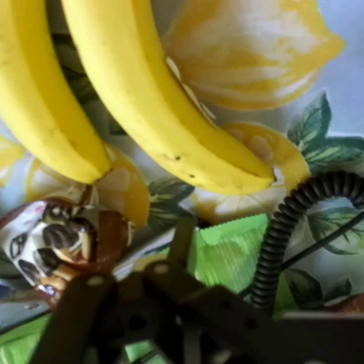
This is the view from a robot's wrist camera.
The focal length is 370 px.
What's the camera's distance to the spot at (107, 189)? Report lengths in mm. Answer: 233 millimeters.
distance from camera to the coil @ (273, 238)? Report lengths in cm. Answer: 21.5 centimeters.
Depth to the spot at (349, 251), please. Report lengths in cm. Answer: 23.5 centimeters.
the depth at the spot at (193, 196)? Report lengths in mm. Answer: 230 millimeters.
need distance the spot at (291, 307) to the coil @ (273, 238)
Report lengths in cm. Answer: 7.5 centimeters.
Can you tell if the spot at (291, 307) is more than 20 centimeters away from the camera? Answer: Yes.
